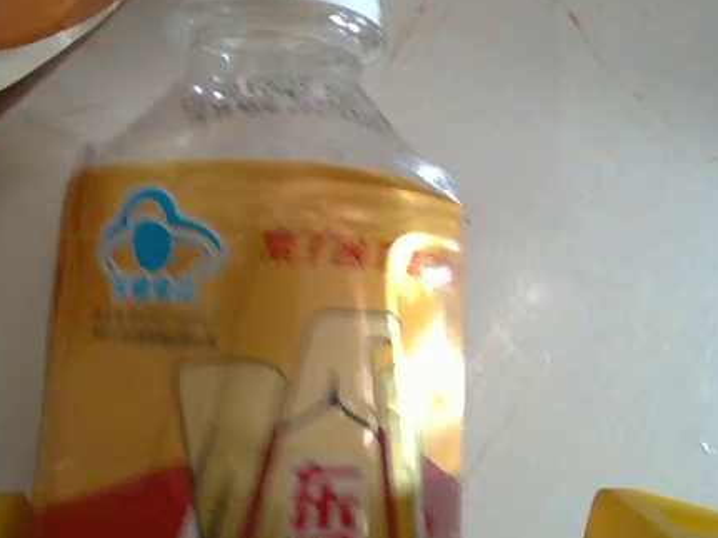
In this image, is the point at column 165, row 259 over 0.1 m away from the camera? no
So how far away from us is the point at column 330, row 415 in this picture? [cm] Approximately 7.1 cm.
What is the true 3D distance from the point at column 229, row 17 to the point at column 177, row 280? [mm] About 38 mm.
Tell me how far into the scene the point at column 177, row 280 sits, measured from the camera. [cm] Looks like 6.7 cm.
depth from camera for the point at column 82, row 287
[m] It's 0.069 m away.
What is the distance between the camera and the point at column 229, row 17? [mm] 84 mm.
